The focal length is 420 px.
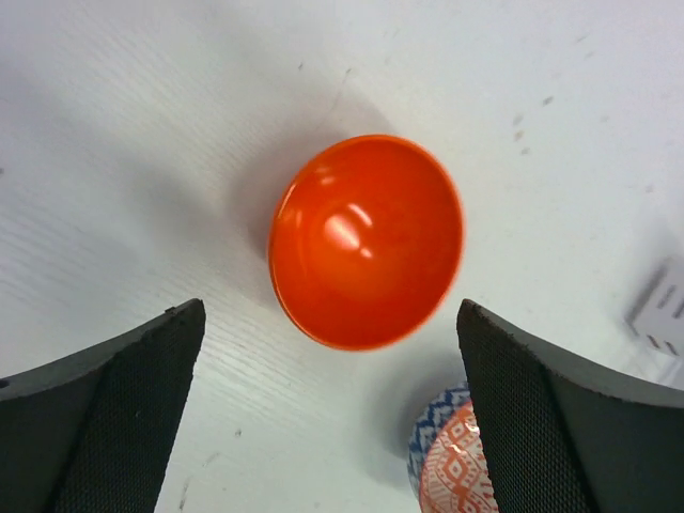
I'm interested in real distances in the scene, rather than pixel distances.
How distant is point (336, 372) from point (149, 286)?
132 mm

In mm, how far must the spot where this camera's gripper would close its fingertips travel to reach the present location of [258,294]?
112

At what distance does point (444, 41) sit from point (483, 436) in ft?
0.808

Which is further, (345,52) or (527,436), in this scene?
(345,52)

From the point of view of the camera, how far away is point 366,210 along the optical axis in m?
0.242

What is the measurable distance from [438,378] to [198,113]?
0.251 meters

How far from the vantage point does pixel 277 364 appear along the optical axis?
265 millimetres

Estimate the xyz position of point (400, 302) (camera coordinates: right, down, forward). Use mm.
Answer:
(30, 25, 247)

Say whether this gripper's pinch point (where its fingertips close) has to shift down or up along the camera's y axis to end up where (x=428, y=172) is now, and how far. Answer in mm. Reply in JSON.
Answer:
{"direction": "up", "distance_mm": 71}

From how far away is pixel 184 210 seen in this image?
22.4 cm

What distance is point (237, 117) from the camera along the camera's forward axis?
22.6 centimetres

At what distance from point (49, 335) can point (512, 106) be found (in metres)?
0.325

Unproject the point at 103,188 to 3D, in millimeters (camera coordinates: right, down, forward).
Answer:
(-123, -36, 206)

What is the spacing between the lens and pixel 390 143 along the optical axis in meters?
0.205

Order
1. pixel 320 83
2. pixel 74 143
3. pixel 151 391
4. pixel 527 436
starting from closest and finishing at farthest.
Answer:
pixel 527 436, pixel 151 391, pixel 74 143, pixel 320 83

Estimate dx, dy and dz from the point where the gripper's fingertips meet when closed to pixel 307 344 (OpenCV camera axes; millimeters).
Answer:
(-19, 31, 123)

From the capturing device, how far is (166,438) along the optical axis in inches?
4.80

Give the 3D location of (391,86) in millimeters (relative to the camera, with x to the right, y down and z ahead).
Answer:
(27, -109, 260)

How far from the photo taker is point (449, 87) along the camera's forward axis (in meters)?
0.278

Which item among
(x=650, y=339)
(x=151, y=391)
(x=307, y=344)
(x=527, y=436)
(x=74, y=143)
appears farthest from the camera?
(x=650, y=339)

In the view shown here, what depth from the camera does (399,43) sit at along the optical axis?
0.843ft

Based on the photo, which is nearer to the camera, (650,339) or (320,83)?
(320,83)

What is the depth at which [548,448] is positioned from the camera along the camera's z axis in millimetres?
77

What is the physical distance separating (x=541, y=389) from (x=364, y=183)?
0.540ft

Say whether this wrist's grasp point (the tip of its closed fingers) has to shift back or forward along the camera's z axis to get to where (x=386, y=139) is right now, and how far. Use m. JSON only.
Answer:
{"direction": "forward", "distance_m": 0.054}

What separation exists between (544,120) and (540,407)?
29.8 cm

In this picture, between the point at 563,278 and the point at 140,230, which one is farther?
the point at 563,278
